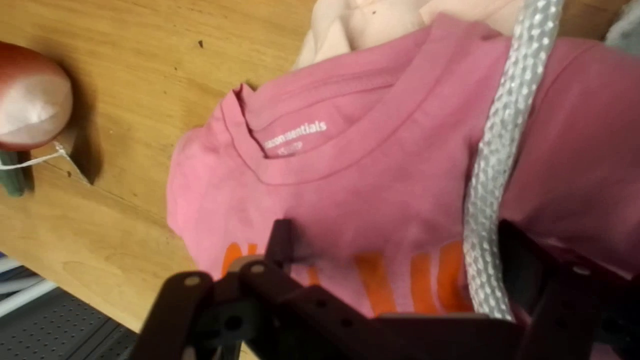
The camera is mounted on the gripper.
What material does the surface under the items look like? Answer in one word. Wood
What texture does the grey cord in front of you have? A braided, woven texture
Range to the surface at <20, 204>, in centimeters? No need to be exact. 38 cm
So how far away from us is the surface at <98, 111> in this picture, in centimeters? No need to be exact. 29 cm
What's the camera depth reading for the surface at <287, 153>, in centimeters? No need to be exact. 17 cm
How much distance separates the camera from the pink T-shirt located at <370, 210>, in centimeters? No need to be exact. 15 cm
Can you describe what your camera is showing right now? A pink T-shirt with orange lettering lies on a wooden surface beneath my dark gripper, with a braided grey cord crossing the view and a red-and-white object off to the left.
